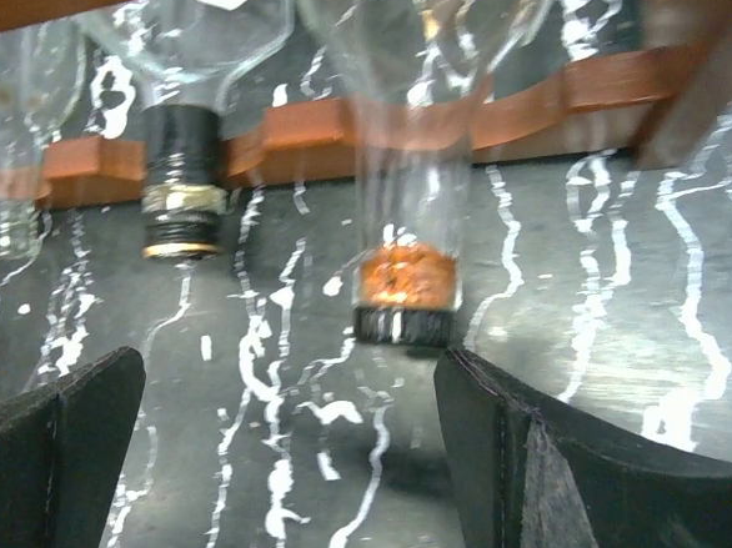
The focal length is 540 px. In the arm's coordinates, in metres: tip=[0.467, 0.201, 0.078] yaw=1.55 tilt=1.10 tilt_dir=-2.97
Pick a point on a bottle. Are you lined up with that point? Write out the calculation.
Bottle: at (190, 38)
Going straight down, the gripper lands at: (350, 371)
Gap right in the image ~ -0.044 m
Gap up in the image ~ 0.119 m
Image right, in the arm's axes = (cos(yaw), sin(yaw)) = (cos(1.55), sin(1.55)) = (0.021, 1.000)
Image up, in the arm's axes = (-sin(yaw), cos(yaw)) = (-1.000, 0.021)
Move = gap right * image right + gap up * image up = -0.044 * (0.021, 1.000) + 0.119 * (-1.000, 0.021) = (-0.120, -0.042) m
Goal = tip + move = (0.467, 0.201) + (-0.120, -0.042) = (0.347, 0.159) m
Length of the move = sqrt((-0.120)**2 + (-0.042)**2) = 0.127 m
Lined up (within 0.02 m)? 0.127 >= 0.02, so no
